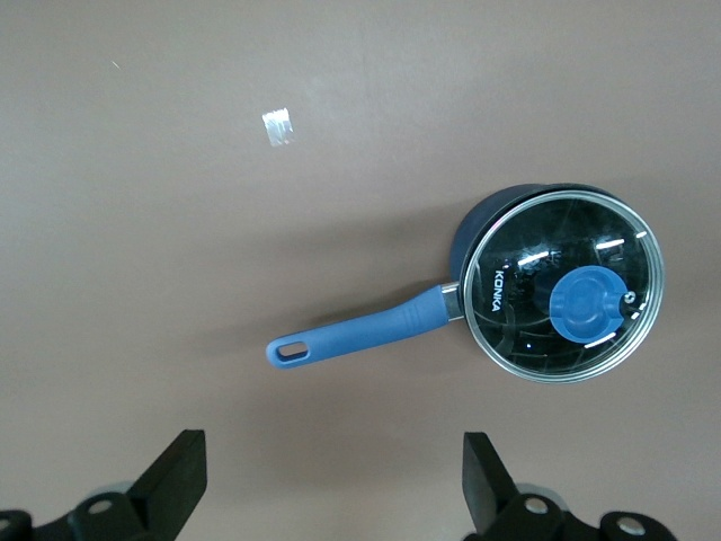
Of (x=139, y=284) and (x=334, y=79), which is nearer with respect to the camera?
(x=334, y=79)

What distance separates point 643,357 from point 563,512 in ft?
1.539

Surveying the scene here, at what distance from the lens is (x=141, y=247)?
17.65 inches

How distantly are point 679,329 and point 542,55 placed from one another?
1.082 ft

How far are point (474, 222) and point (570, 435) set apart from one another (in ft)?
0.974

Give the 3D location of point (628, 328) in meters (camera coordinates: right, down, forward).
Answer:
(0.232, 0.047, 0.380)

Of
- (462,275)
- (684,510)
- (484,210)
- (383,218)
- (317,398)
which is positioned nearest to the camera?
(462,275)

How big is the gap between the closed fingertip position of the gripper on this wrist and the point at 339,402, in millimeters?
343

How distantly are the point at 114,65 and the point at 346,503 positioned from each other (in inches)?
21.06

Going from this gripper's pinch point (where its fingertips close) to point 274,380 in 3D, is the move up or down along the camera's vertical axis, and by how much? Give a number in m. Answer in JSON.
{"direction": "down", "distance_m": 0.055}

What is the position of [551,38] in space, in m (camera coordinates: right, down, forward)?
(0.174, -0.220, 0.403)

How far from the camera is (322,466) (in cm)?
51.8

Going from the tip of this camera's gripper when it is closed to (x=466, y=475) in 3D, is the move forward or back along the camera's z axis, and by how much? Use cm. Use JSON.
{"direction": "back", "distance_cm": 2.2}

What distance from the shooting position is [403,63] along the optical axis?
407 mm

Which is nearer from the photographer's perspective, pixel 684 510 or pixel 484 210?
pixel 484 210

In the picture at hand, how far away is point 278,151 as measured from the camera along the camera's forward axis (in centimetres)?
42.6

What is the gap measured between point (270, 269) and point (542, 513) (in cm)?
38.7

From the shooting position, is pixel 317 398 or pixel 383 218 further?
pixel 317 398

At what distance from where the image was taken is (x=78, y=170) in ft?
1.406

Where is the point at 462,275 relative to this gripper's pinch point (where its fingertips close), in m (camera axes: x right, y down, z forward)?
(0.094, -0.062, 0.209)

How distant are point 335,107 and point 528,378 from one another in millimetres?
308

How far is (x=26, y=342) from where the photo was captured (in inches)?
18.66

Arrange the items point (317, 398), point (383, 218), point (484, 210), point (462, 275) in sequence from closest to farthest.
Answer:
point (462, 275)
point (484, 210)
point (383, 218)
point (317, 398)

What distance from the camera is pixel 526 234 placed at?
0.367 m

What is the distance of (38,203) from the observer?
436 millimetres

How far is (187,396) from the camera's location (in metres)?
0.492

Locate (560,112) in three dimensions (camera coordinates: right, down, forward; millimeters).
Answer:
(190, -158, 419)
